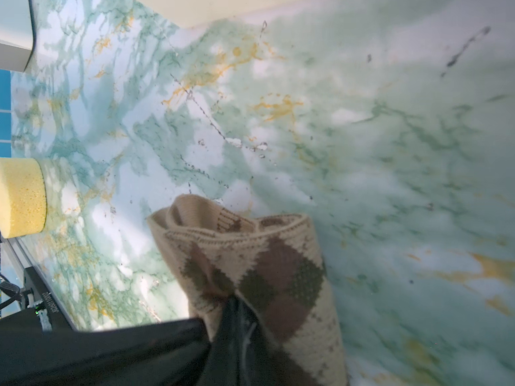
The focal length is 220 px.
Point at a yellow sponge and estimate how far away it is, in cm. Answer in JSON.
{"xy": [18, 196], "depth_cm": 27.7}
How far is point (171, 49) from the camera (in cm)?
14.4
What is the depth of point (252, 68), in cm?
11.1
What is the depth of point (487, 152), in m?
0.067
